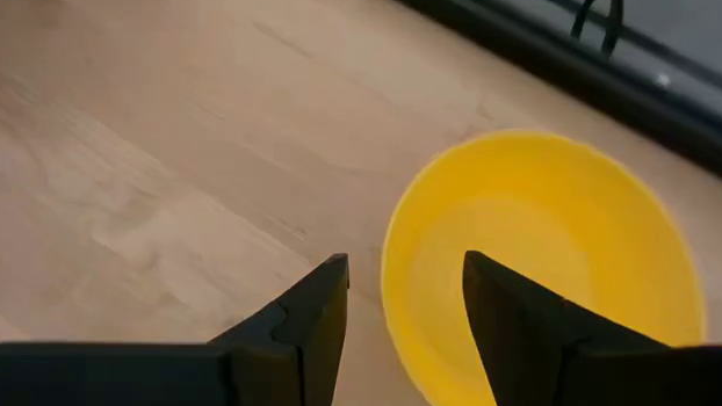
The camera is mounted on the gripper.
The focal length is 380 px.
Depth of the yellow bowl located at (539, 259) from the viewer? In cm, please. Maybe 19.2 cm.
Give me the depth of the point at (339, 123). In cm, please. Its depth is about 21.3 cm.
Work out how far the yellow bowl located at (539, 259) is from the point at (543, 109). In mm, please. About 90 mm, straight-line.
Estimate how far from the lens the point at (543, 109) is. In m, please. 0.220 m or so.
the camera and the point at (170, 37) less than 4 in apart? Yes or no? No.
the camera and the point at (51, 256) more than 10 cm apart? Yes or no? Yes.
